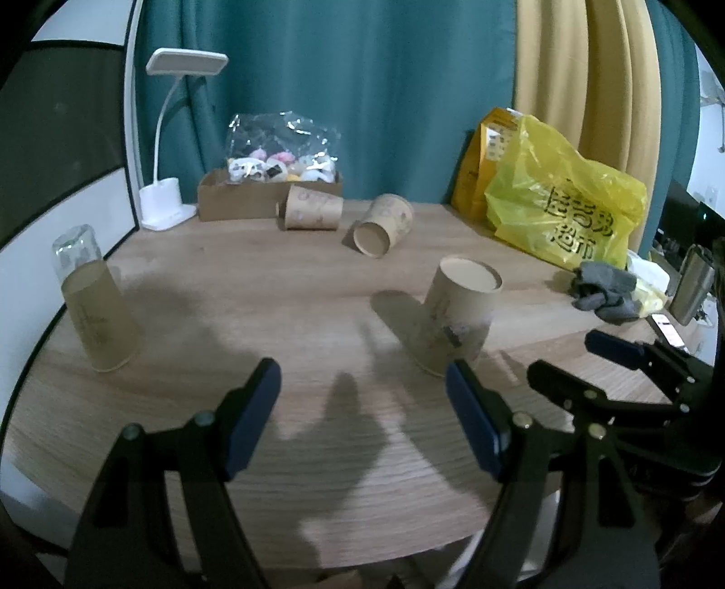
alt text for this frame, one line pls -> Robot gripper fingers in front of a tabletop with several cups, a desk lamp and bags, with curtains behind.
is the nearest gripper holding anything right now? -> No, its two fingers are open with nothing between them.
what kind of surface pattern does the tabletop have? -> It has a light wood grain pattern.
Is the wooden table at (317, 476) more in the foreground than the spot at pixel (558, 153)? (Y/N) -> Y
